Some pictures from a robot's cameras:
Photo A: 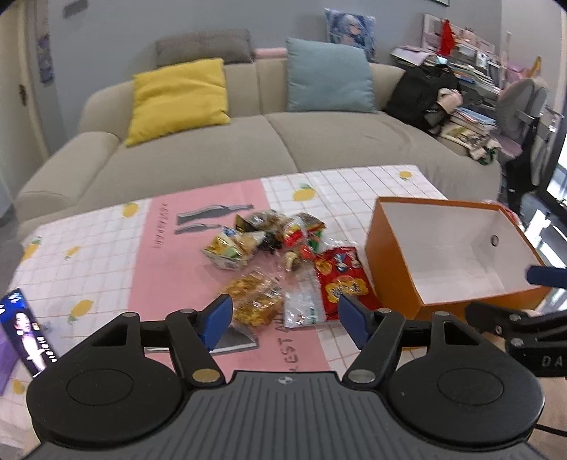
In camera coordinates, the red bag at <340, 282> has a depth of 37 centimeters.
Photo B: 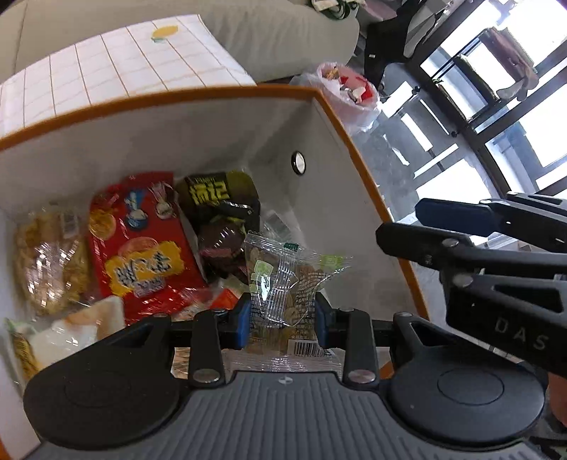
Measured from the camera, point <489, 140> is 139 centimeters away.
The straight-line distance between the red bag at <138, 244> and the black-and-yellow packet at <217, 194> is 7 centimeters.
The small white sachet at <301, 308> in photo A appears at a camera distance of 37 centimeters.
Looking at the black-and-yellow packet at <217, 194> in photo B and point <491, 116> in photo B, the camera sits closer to the black-and-yellow packet at <217, 194> in photo B.
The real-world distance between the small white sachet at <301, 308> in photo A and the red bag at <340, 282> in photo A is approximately 7 centimeters.
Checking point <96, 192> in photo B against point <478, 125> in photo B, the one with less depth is point <96, 192> in photo B.
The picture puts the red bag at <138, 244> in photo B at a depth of 18 centimeters.
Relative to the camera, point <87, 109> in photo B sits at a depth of 11 centimeters.
